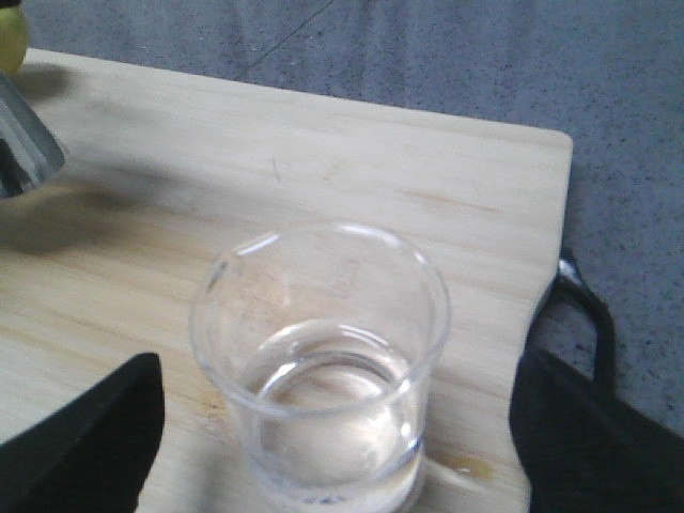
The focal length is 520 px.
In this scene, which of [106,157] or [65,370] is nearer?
[65,370]

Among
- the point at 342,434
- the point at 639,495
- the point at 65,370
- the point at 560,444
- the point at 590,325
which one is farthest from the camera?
the point at 590,325

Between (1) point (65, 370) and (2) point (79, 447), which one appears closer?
(2) point (79, 447)

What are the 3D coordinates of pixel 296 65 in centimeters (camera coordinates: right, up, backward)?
(-3.4, 12.4, -36.3)

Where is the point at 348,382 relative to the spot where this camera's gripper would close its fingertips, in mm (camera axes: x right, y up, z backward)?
(0, -6, -28)

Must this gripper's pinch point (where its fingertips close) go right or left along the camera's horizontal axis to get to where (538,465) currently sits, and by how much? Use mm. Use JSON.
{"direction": "right", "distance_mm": 37}

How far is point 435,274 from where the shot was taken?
180 mm

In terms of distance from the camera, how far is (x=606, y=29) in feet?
1.31

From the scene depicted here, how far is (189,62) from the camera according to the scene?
36.9 cm

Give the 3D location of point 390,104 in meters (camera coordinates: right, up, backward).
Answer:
(0.027, 0.086, -0.319)

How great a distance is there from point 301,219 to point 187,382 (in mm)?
81

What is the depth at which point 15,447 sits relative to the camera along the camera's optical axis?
0.251ft

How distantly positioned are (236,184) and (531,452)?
0.537 ft

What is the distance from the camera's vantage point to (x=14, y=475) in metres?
0.07

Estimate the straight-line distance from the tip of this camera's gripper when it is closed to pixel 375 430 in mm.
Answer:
20

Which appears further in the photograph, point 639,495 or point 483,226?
point 483,226

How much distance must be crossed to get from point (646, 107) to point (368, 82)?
16.6 centimetres

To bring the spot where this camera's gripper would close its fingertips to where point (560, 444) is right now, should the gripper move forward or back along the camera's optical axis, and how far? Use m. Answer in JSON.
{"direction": "back", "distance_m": 0.022}

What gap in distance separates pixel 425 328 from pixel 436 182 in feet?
0.28

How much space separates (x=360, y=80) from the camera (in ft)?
1.13

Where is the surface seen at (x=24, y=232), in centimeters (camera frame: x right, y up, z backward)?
(-12.7, 0.5, -20.8)

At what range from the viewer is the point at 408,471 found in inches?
5.02

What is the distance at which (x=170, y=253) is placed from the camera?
19.6cm

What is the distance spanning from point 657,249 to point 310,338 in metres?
0.16

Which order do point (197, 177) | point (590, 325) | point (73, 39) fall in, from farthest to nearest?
point (73, 39), point (197, 177), point (590, 325)

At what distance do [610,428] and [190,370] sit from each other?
11.5cm

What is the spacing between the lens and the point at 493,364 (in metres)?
0.15
